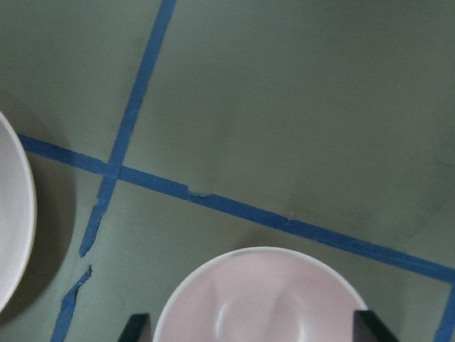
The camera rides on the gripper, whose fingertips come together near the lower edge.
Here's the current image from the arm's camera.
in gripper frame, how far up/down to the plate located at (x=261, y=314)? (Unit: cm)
down 3

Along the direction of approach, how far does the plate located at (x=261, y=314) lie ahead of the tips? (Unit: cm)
8

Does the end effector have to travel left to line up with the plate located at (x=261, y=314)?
no

